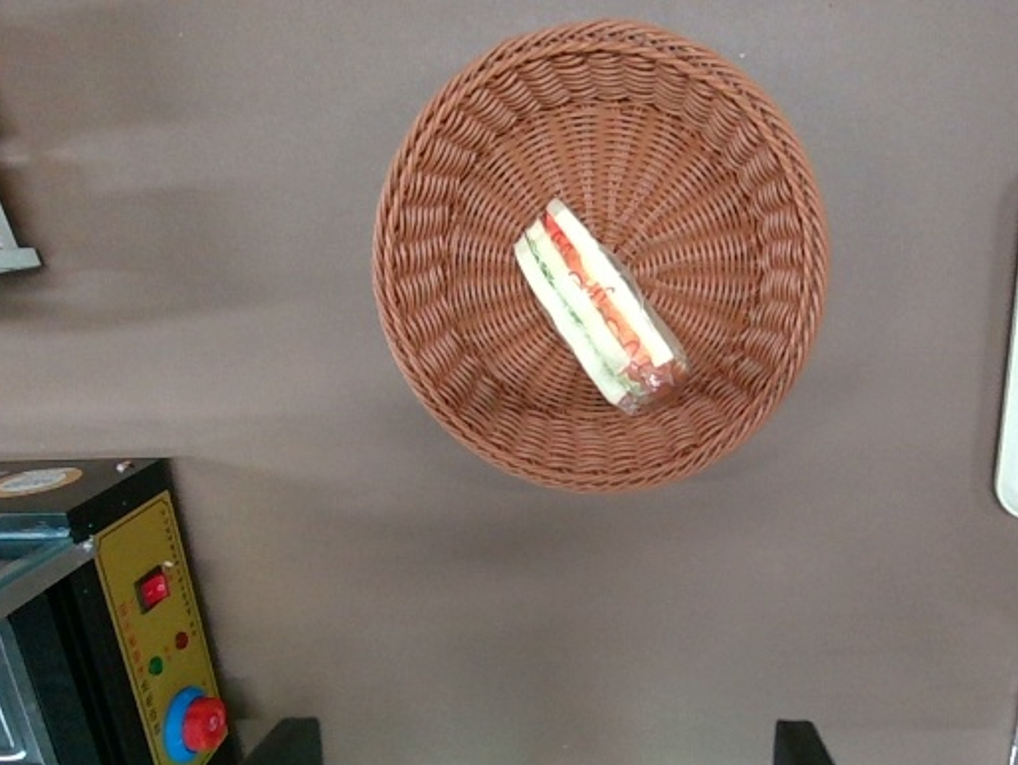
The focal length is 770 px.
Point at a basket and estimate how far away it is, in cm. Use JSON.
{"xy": [470, 379], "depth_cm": 55.0}
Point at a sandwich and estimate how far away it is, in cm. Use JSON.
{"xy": [601, 308], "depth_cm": 45.8}
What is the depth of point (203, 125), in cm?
51.6
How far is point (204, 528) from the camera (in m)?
0.621
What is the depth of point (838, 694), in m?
0.668
